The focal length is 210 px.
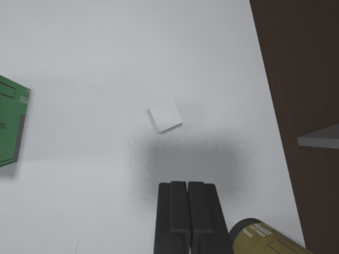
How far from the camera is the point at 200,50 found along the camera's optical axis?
263 millimetres

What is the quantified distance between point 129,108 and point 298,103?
1.186 metres

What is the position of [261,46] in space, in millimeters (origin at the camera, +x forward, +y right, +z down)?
(1104, 468, -414)

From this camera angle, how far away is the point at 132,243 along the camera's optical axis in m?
0.240

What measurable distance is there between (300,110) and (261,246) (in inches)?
44.91

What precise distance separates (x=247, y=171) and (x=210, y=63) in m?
0.145

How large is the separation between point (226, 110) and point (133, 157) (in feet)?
0.421

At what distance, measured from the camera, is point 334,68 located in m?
1.226

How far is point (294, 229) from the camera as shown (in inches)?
11.64

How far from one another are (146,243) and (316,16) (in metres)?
1.472

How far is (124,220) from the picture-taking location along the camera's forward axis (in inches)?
9.37

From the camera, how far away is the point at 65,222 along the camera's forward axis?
223 mm

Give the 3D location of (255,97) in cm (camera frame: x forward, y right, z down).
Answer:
(28.2, 11.3, -3.9)

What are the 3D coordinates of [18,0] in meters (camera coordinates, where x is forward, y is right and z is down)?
(0.214, -0.151, -0.128)

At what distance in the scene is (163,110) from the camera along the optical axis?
0.223 meters

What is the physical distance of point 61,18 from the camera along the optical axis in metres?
0.224

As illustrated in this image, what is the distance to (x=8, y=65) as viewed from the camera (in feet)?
0.692
